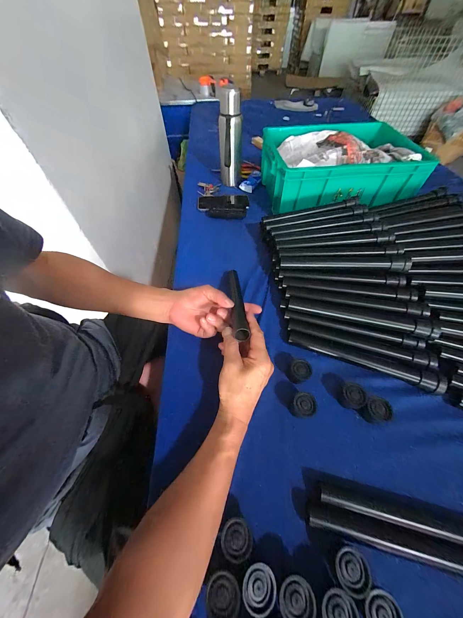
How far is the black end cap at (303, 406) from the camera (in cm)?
33.2
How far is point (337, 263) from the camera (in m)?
0.429
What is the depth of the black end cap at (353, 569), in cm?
22.7
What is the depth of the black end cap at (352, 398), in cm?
33.8
